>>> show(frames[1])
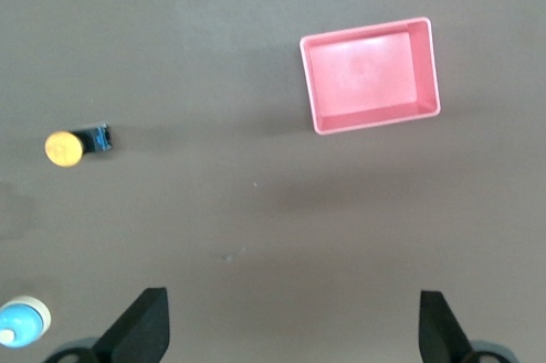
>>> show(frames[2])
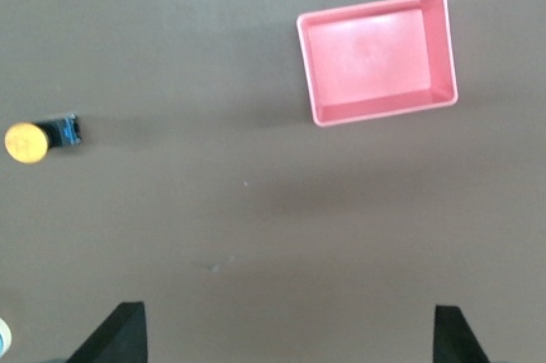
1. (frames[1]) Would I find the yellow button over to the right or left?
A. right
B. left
B.
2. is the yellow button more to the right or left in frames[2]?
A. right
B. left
B.
